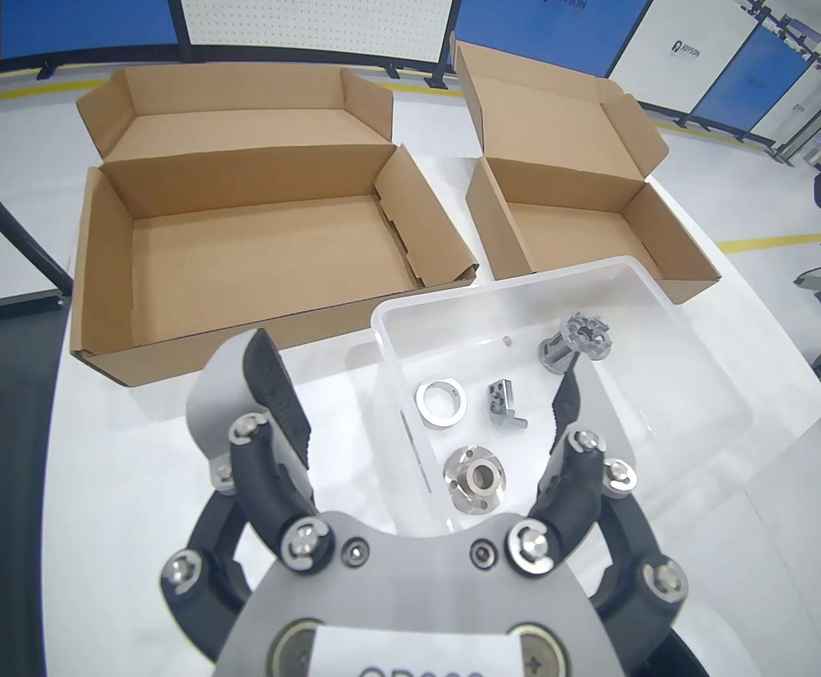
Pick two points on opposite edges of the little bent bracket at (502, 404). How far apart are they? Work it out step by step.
Actual size ≈ 4.7 cm
Opposite edges: (493, 382), (512, 428)
Size in pixels = sqrt((512 - 493)^2 + (428 - 382)^2) = 50 px
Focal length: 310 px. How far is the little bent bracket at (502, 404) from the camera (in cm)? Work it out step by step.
Depth = focal length * actual size / size in pixels = 310 * 4.7 / 50 = 29.1 cm
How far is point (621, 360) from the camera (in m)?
0.351
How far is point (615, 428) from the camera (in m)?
0.087
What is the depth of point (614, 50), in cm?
208.8
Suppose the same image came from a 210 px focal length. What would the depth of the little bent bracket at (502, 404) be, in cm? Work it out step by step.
Depth = focal length * actual size / size in pixels = 210 * 4.7 / 50 = 19.7 cm
